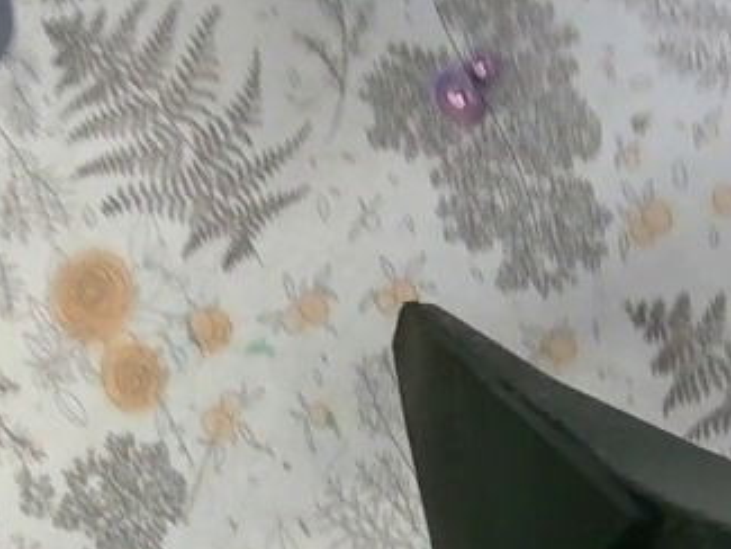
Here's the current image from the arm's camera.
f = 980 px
the point at <403, 111> range from camera: 40.6 cm.
the point at <534, 104> range from camera: 39.8 cm.
the point at <423, 284> range from camera: 39.3 cm.
the point at <657, 46> range from camera: 39.4 cm.
the point at <316, 471> range from camera: 38.6 cm.
the point at <334, 484> range from camera: 38.4 cm.
the point at <30, 257> range from camera: 42.3 cm.
